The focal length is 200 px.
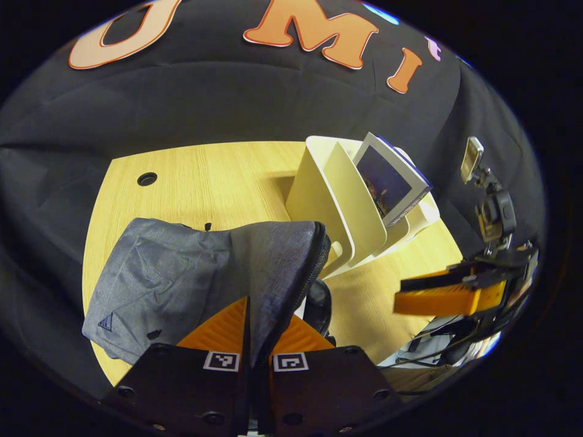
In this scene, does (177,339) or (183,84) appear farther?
(183,84)

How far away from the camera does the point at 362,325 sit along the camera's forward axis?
0.360 metres

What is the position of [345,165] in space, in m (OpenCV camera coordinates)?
(0.117, -0.123, 0.382)

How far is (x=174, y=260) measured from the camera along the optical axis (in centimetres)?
28.8

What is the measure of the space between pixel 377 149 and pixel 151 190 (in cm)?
54.5

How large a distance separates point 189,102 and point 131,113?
17.0cm

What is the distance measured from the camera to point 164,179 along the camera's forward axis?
43.9 centimetres

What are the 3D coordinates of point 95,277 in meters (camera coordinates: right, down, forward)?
(-0.409, 0.147, 0.234)

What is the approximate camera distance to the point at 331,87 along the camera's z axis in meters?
0.466

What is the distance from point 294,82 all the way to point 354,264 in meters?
0.565

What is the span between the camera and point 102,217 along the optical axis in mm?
316

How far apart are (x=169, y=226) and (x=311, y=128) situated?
59.4cm

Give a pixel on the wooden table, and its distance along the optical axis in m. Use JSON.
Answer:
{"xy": [206, 176], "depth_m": 0.485}

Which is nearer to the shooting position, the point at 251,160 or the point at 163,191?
the point at 163,191

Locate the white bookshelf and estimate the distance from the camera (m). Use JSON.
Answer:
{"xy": [346, 206], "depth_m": 0.403}

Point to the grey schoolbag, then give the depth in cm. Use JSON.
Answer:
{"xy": [181, 273], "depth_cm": 28.2}

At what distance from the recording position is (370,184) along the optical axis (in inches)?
15.03

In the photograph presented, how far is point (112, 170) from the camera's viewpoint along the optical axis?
0.405 metres

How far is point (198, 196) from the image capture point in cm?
43.6

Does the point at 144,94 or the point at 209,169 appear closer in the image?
the point at 144,94
